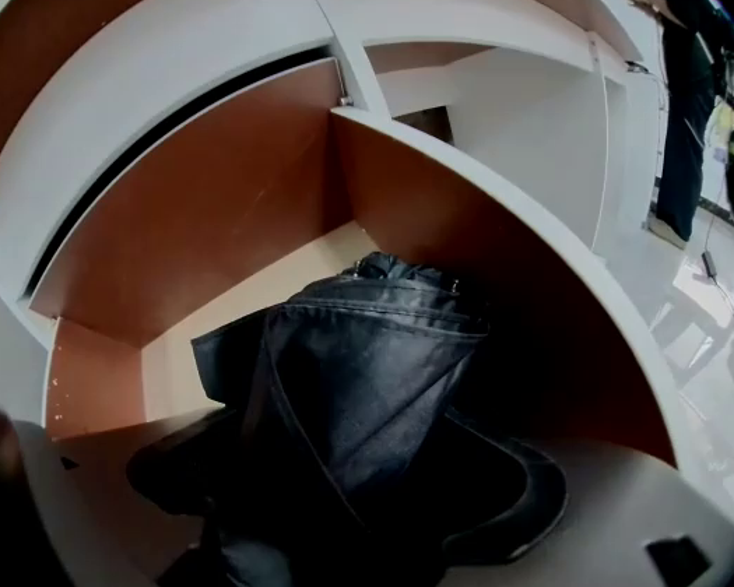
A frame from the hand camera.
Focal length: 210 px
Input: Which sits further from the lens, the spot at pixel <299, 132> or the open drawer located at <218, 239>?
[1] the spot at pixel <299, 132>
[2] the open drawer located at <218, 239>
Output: [2]
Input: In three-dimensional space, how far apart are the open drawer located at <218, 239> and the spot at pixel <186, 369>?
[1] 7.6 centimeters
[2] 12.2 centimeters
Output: [2]
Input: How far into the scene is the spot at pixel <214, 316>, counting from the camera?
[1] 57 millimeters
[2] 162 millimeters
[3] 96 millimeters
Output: [2]
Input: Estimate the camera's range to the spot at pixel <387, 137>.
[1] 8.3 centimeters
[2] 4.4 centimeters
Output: [1]
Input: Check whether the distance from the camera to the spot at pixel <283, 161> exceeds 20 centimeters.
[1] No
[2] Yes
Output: [1]
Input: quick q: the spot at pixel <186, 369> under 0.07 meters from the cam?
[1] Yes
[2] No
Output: [2]
